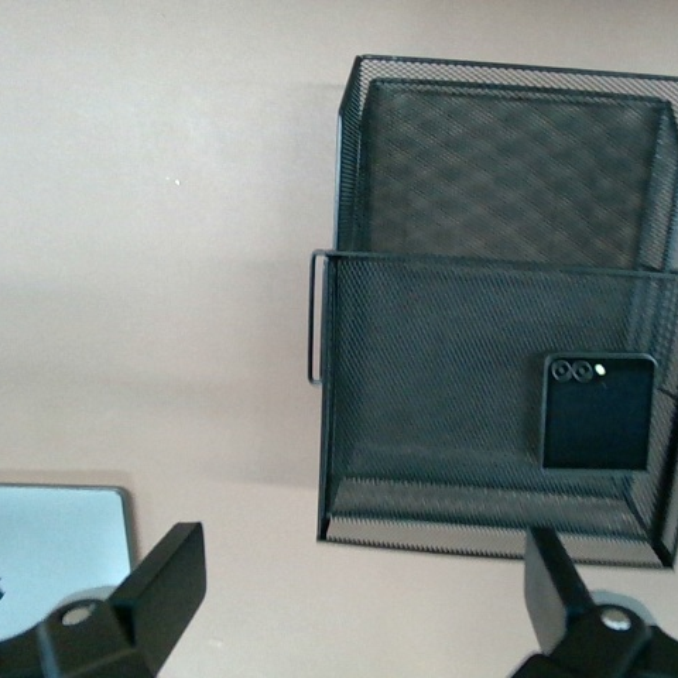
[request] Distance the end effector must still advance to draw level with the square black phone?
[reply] 8 in
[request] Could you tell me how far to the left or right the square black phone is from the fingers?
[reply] 5 in right
